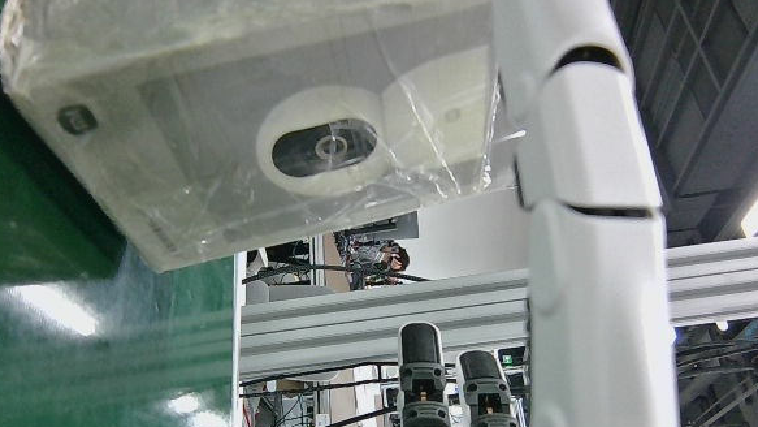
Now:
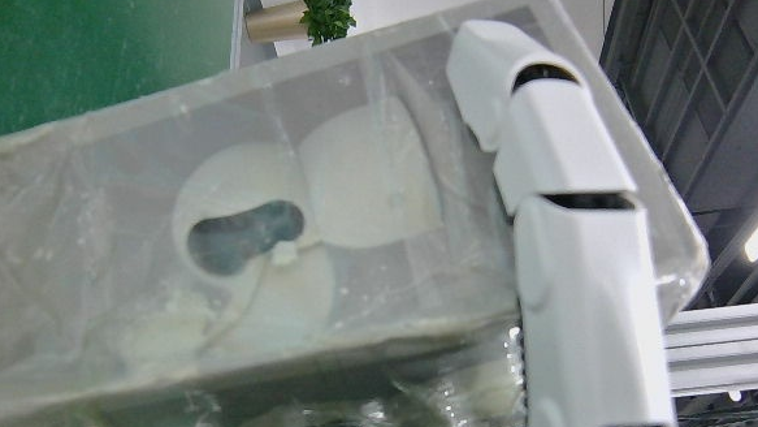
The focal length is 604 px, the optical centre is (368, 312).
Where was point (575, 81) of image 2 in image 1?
moved
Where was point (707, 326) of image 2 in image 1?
[702, 259]
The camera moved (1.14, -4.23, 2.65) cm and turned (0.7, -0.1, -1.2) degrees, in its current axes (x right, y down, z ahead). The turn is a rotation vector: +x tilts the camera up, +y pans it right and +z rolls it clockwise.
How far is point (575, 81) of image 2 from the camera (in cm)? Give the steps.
Same point in image 1: it moved, so can't triangulate
Estimated depth ≈ 11.4 cm
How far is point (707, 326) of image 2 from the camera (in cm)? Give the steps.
Same point in image 1: (702, 259)
Lens distortion: small
Without the rotation = (702, 259) rotated by (-0.7, 0.1, 1.2) degrees = (704, 273)
Shift in y = 273 - 326 = -53 px
Pixels from centre = 273 - 312 = -39 px
Depth = (focal length × move down - pixels from centre × move ahead) / shift = (604 × (-4.23) - (-39) × 2.65) / (-53) = (-2554.92 - (-103.35)) / (-53) = -2451.57 / (-53) = 46.3 cm
